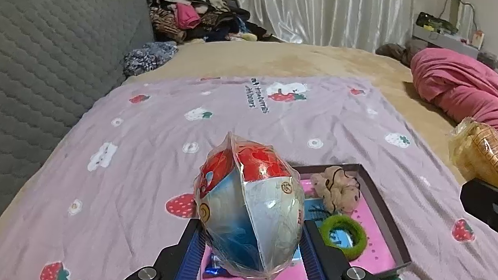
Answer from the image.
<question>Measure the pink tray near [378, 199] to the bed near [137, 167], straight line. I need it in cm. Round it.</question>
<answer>Looks like 47 centimetres.</answer>
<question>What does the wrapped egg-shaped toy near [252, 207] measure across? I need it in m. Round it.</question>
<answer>Around 0.05 metres across.</answer>
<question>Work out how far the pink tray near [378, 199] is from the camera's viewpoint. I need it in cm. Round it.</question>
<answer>40 centimetres or so.</answer>
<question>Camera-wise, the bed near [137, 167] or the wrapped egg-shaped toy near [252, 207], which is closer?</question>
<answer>It looks like the wrapped egg-shaped toy is nearer.</answer>
